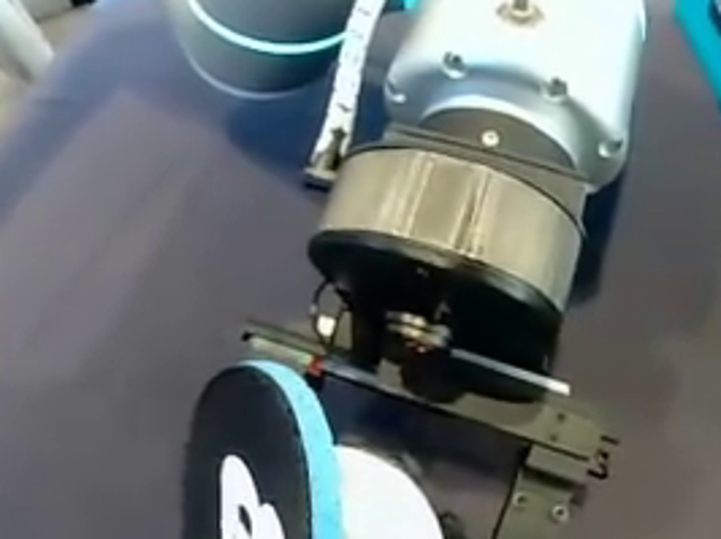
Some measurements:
The z-distance from the camera to point (112, 23) is 58.5 centimetres.
Point (85, 158) sits 42.1 centimetres from the camera.
Point (459, 358) lies at roughly 17.4 centimetres from the camera.
Point (6, 55) lies at roughly 157.1 centimetres from the camera.
The depth of point (711, 442) is 21.2 centimetres.
As far as I can tell, point (678, 469) is 20.8 centimetres from the camera.
